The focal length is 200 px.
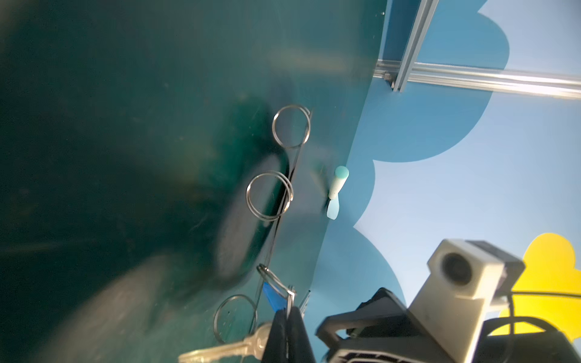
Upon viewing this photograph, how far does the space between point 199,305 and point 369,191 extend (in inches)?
24.28

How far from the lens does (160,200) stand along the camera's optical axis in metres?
0.072

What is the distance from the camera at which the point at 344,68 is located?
260 mm

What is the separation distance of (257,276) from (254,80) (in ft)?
0.482

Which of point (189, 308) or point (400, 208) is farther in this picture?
point (400, 208)

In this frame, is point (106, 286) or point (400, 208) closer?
point (106, 286)

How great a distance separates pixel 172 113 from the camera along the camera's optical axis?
67mm

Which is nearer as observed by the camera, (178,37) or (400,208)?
(178,37)

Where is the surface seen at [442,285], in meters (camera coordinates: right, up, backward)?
(0.119, -0.060, -0.154)

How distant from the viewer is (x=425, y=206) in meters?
0.595

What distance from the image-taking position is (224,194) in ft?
0.349

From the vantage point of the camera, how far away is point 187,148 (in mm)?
77

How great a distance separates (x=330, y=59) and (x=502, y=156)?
0.633 m

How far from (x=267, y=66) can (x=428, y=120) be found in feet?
2.173

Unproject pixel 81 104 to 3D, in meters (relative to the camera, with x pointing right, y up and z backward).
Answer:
(-0.047, 0.021, -0.047)

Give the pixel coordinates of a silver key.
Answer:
(226, 347)

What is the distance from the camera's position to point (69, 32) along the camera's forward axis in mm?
42

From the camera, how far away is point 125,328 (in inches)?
2.92
